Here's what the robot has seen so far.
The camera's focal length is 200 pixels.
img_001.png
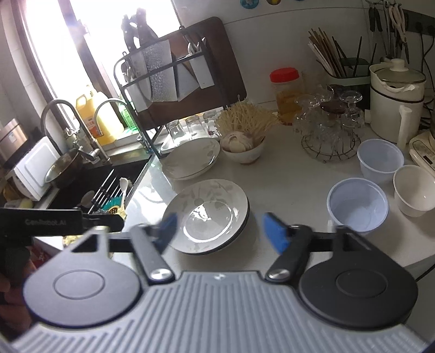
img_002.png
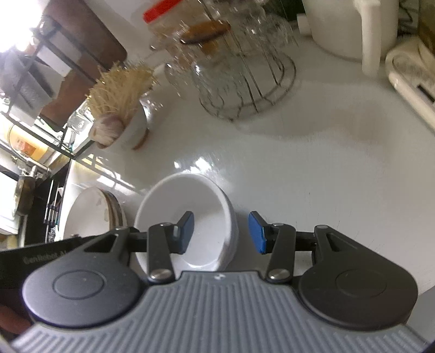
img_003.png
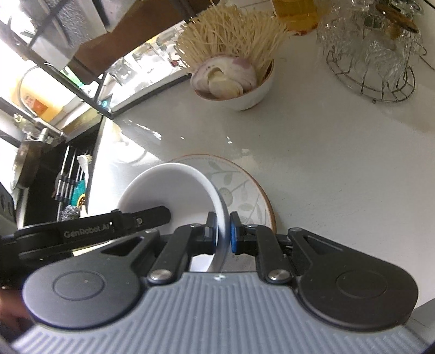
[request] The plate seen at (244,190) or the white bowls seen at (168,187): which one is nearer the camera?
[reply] white bowls
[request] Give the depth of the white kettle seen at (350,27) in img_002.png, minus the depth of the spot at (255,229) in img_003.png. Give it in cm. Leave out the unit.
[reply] 7.9
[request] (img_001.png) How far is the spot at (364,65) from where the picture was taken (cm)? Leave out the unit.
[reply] 45.1
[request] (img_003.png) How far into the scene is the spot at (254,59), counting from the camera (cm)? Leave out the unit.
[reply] 22.0
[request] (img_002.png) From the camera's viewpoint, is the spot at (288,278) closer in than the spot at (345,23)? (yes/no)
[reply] yes
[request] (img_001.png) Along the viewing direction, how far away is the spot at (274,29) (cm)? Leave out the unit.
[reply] 50.0
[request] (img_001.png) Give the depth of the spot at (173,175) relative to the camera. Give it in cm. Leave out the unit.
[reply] 56.8
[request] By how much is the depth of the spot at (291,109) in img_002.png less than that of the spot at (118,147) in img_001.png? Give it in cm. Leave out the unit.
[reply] 68.9
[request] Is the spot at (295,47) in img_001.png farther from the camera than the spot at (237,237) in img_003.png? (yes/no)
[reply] yes
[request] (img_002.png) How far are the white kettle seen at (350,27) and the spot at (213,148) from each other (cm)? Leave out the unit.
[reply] 26.6
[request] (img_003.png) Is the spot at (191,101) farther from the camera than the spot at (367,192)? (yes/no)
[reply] yes
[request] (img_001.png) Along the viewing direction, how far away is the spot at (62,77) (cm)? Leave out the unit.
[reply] 87.2
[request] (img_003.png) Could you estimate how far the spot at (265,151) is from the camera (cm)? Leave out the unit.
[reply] 25.7
